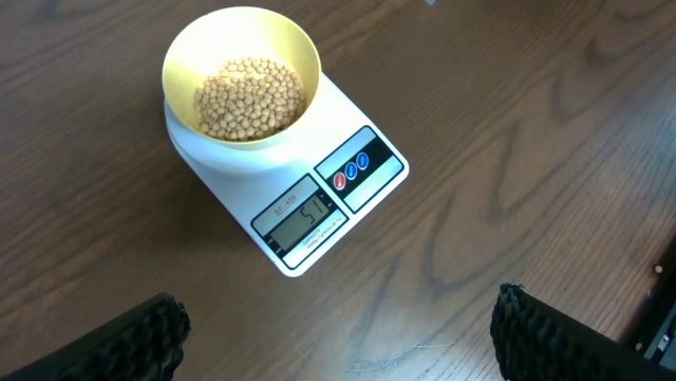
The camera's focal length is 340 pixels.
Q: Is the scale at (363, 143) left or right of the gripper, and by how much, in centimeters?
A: 2.2cm right
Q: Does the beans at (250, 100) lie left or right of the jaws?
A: Left
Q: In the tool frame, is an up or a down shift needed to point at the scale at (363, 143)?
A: Down
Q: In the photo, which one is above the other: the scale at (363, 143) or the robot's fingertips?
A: The scale at (363, 143)
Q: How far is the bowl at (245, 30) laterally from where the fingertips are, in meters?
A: 0.080m left
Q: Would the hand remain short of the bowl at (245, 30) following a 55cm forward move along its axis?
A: Nope
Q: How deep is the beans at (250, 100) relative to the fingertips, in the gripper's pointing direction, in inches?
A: 9.0in
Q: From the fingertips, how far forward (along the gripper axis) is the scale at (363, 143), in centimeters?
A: 23.7cm
